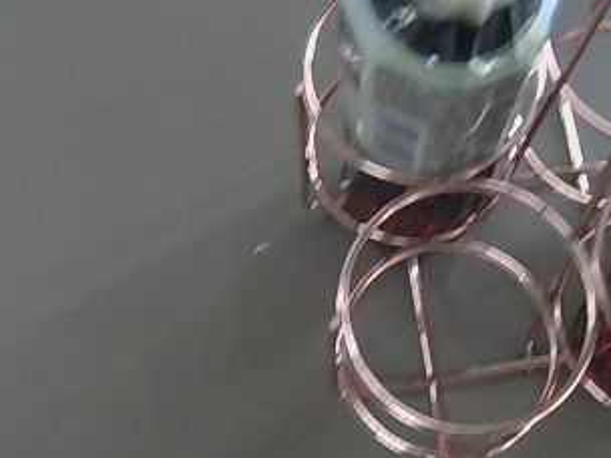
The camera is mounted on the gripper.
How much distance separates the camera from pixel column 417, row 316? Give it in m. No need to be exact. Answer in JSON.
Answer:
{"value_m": 0.40}
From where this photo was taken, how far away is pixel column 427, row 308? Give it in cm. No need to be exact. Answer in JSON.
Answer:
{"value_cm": 40}
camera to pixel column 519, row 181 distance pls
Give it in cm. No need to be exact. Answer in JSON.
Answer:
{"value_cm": 42}
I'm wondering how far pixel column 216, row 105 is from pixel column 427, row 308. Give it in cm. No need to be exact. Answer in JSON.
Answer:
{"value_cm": 14}
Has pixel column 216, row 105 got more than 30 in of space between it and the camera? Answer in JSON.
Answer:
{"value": false}
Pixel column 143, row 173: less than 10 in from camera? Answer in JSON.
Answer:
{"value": false}
